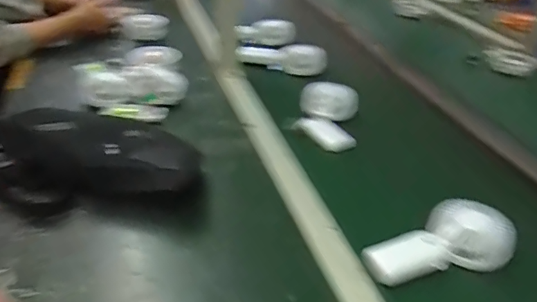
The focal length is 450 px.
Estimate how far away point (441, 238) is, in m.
0.51
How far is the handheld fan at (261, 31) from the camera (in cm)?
113.7
